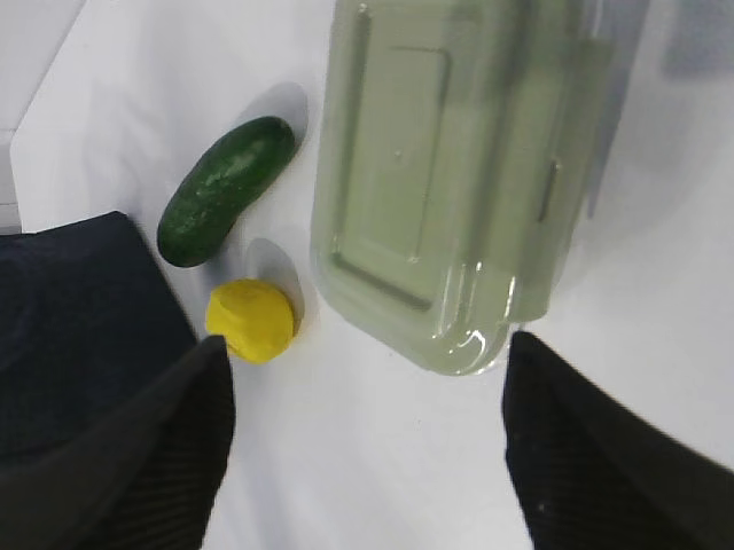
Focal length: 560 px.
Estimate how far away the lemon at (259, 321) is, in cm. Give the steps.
Real span ≈ 5.6 cm
Opposite edges: (207, 321), (294, 321)
Apparent span = 294 - 207 = 87 px
Depth = focal length · real span / apparent span = 560 · 5.6 / 87 = 36.0 cm
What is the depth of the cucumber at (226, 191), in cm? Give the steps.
Real span ≈ 4.0 cm
Opposite edges: (194, 166), (246, 207)
Apparent span = √((246 - 194)² + (207 - 166)²) = 66 px
Depth = focal length · real span / apparent span = 560 · 4.0 / 66 = 33.9 cm
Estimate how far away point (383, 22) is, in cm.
19.2
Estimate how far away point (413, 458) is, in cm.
29.0
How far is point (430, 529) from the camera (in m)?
0.287
